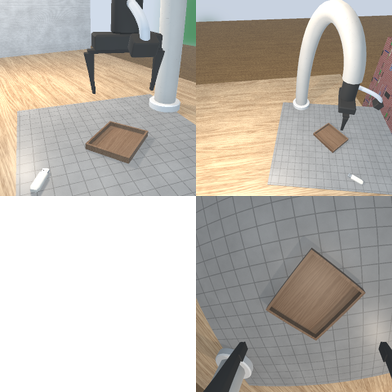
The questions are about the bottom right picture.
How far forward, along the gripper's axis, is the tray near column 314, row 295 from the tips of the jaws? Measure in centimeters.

approximately 12.7 cm

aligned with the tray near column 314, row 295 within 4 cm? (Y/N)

Y

